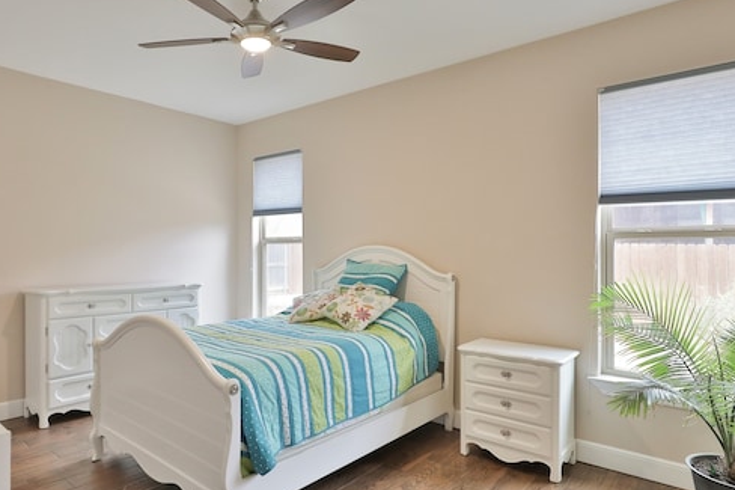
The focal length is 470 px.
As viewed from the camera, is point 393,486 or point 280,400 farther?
point 393,486

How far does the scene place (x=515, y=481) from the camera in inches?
103

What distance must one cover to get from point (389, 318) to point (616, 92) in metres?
1.90

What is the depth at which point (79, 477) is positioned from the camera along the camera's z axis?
242 centimetres

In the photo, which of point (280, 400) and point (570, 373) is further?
point (570, 373)

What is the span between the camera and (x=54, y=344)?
3.12 meters

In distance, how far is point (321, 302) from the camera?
3235 millimetres

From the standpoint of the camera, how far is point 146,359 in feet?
7.37

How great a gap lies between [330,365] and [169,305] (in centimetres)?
202

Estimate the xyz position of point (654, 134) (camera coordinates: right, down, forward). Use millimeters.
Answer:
(1551, -600, 2674)

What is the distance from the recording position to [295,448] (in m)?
2.14

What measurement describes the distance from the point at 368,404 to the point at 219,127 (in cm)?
336

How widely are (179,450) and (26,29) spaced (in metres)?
2.57

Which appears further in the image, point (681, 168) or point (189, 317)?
point (189, 317)

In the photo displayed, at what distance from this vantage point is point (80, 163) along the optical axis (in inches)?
142

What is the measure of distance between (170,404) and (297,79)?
2526 mm

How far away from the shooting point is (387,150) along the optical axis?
12.3ft

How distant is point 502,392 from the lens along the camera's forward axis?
278cm

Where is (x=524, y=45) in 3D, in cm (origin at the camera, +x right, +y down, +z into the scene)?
(100, -128, 309)

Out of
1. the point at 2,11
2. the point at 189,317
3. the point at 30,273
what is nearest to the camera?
the point at 2,11

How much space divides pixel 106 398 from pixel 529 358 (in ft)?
7.89

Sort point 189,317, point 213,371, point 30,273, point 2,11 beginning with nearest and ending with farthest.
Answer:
1. point 213,371
2. point 2,11
3. point 30,273
4. point 189,317

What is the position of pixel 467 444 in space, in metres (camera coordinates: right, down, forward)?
(0.61, 1.22, 2.94)
